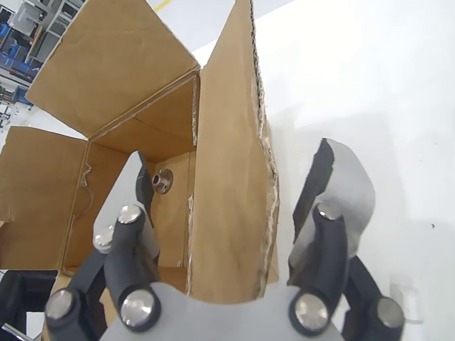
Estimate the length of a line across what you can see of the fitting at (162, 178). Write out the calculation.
True span ≈ 5.5 cm
Opposite edges: (162, 169), (162, 194)
Apparent span = 194 - 169 = 25 px
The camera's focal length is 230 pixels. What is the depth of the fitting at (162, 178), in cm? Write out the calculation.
Distance from the camera = focal length · true span / apparent span = 230 · 5.5 / 25 = 50.6 cm
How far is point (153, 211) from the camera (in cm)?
49.7
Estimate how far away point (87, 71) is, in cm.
29.6
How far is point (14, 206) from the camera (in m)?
0.335
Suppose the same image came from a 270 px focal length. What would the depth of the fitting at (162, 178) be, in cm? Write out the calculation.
Distance from the camera = focal length · true span / apparent span = 270 · 5.5 / 25 = 59.4 cm
